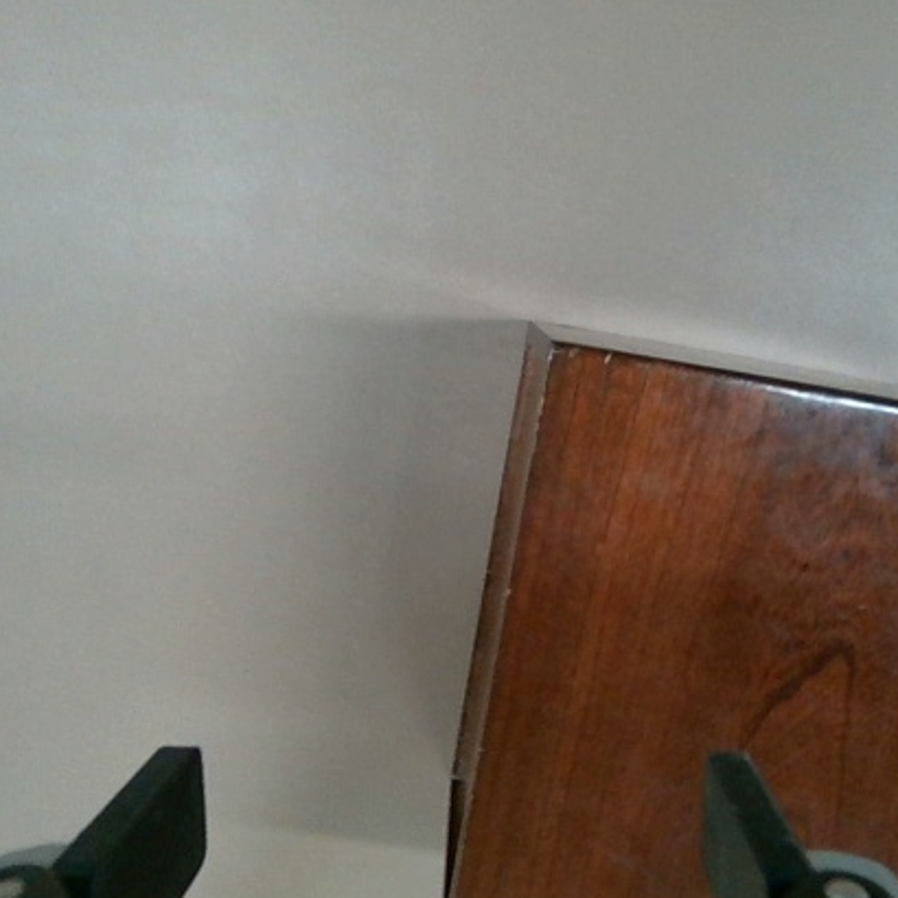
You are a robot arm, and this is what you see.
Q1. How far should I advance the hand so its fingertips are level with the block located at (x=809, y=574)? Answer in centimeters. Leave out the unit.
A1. 22.0

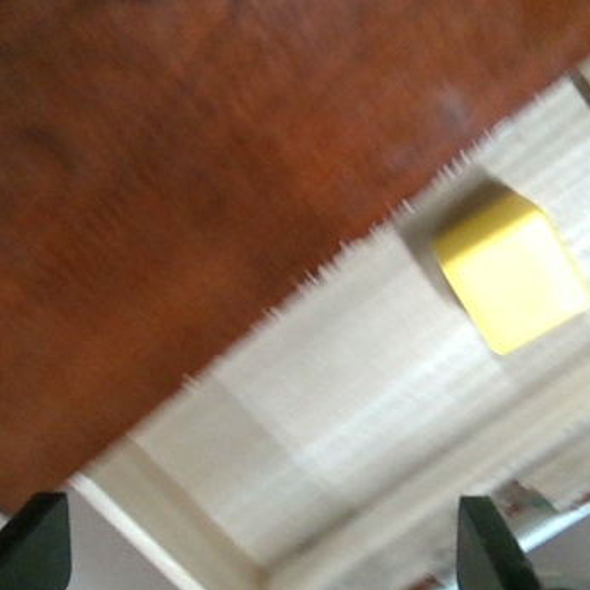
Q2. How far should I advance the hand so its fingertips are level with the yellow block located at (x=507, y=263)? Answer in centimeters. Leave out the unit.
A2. 12.6

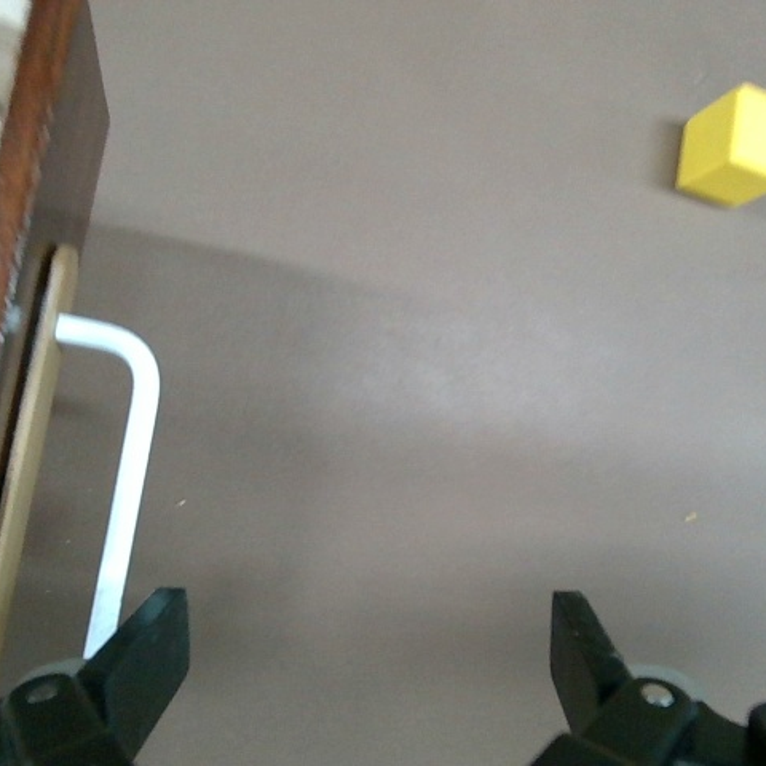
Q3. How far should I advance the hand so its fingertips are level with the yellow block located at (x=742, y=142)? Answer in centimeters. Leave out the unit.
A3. 23.8

